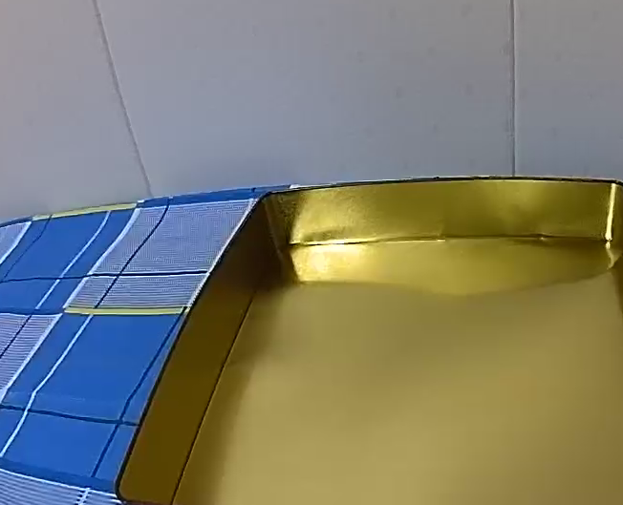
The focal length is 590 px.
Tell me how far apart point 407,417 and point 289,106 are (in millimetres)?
348

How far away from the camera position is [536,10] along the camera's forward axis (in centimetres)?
44.7

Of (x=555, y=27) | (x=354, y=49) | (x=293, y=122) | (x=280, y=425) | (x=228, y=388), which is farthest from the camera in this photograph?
(x=293, y=122)

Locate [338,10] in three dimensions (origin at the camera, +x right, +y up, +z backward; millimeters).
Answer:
(15, 216, -495)

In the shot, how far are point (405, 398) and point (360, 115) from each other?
30.8 cm

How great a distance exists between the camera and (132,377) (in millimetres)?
396

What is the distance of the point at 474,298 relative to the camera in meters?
0.39

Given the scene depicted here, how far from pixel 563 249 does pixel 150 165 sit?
0.44 m

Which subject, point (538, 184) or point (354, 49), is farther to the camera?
point (354, 49)

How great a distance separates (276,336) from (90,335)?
16.6 centimetres

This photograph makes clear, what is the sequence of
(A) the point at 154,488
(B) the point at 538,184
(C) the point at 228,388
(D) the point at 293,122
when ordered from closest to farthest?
(A) the point at 154,488 < (C) the point at 228,388 < (B) the point at 538,184 < (D) the point at 293,122

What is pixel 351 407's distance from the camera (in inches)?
13.02

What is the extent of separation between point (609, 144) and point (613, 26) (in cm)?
11.7

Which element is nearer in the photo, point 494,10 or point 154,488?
point 154,488

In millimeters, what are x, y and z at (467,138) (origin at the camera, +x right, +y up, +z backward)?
(142, 109, -532)

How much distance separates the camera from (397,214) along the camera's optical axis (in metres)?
0.45

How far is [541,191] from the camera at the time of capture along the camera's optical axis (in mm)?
405

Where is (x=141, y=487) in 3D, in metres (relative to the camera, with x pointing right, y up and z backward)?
(-0.090, -0.112, -0.270)

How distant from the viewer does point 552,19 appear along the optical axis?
446mm

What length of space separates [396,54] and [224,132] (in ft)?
0.63

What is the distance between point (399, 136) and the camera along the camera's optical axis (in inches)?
21.58

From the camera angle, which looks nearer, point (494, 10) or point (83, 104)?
point (494, 10)

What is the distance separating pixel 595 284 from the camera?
0.37m
